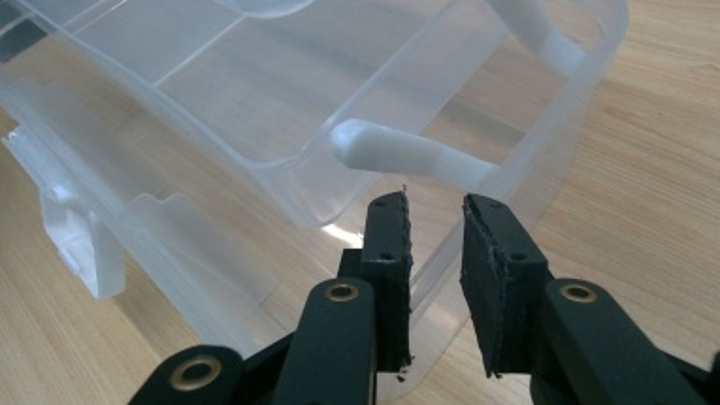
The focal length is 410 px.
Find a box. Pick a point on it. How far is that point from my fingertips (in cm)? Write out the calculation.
Where the fingertips would meet: pixel (431, 225), depth ≈ 11.2 cm
Box: pixel (229, 108), depth ≈ 31.0 cm
Forward = object depth - fingertip depth = 31.0 - 11.2 = 19.8 cm
Right of the fingertips ≈ -13.7 cm
Down from the fingertips ≈ -7.7 cm
Distance = sqrt(forward^2 + right^2 + down^2) = sqrt(19.8^2 + (-13.7)^2 + (-7.7)^2) = 25.3 cm
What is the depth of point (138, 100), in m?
0.324
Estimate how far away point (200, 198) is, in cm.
26.6
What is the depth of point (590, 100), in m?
0.256
